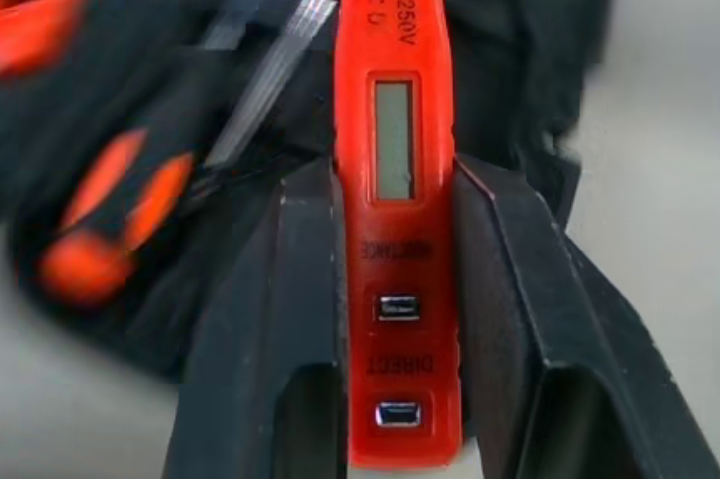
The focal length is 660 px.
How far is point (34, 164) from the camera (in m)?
0.172
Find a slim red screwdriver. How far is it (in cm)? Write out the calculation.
Pixel: (393, 112)
Endpoints: (334, 107), (451, 104)
Size in pixels = √((451 - 334)² + (107 - 104)²) = 117 px
Actual size ≈ 1.7 cm
Distance from the camera = focal length × actual size / size in pixels = 660 × 1.7 / 117 = 9.6 cm
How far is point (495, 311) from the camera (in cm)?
6.9
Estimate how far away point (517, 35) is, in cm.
22.1
